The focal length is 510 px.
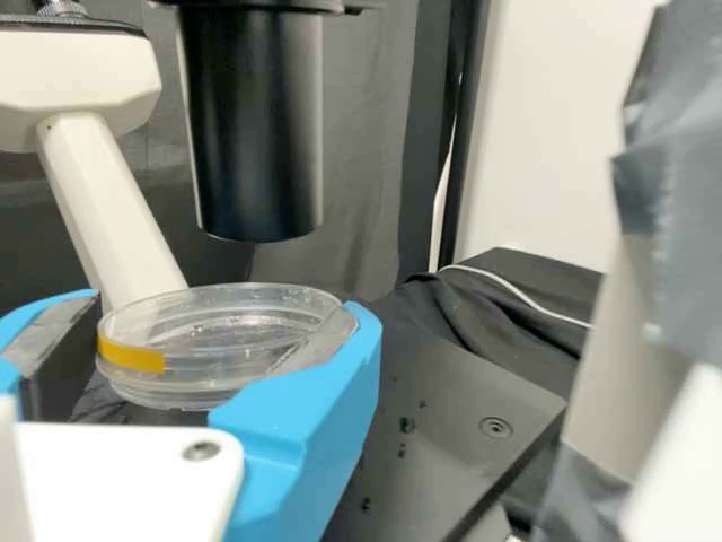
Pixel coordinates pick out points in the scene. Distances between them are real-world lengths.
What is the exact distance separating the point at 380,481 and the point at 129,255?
176 millimetres

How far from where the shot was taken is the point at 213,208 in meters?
0.158

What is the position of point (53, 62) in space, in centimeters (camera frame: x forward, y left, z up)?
(26.4, 15.9, 10.7)

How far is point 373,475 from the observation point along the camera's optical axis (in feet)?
0.564

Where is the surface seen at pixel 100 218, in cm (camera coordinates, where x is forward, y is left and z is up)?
(26.4, 13.4, 2.7)

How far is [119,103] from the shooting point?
11.27 inches

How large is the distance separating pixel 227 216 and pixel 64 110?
0.568ft

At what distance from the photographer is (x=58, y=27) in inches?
10.44

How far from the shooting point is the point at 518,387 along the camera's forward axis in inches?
8.59

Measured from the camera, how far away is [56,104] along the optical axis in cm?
26.5

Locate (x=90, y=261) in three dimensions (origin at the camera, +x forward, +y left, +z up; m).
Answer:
(0.265, 0.140, 0.005)

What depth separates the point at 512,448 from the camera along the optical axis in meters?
0.185

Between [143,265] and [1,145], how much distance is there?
0.104m

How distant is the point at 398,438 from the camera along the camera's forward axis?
0.619 ft

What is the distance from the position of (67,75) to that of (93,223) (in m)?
0.080

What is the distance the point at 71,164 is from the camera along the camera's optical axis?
0.869ft

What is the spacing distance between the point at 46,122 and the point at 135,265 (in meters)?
0.089
